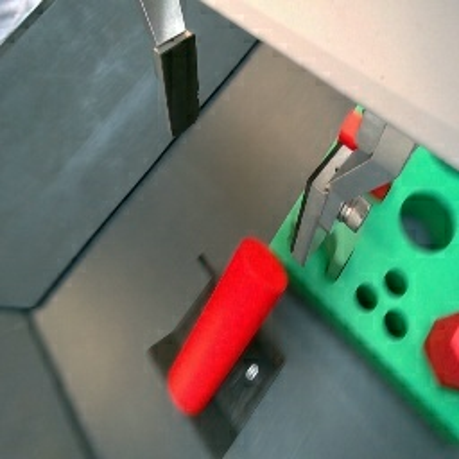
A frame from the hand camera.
Distance of the long smooth red cylinder at x=253, y=280 relative to the green board at x=400, y=277 (centimeters)? Answer in JSON.
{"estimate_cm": 17.0}

Please work out how wide the long smooth red cylinder is. I need it in centimeters. Answer in JSON.
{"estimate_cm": 4.9}

Please identify which of the long smooth red cylinder and the green board is nearest the camera. Answer in JSON.
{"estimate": "long smooth red cylinder"}

